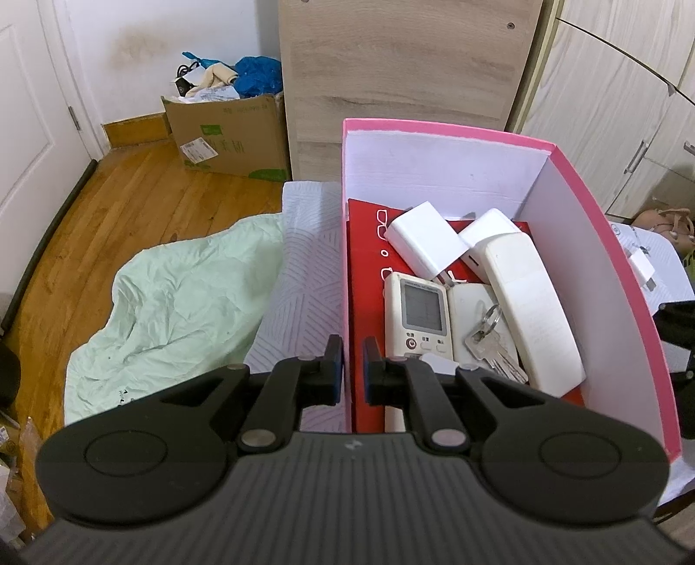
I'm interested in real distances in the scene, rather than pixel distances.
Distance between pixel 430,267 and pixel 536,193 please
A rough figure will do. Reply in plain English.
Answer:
roughly 16cm
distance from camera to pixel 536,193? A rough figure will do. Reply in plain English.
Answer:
About 30cm.
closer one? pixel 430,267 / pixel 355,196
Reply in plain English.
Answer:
That would be pixel 430,267.
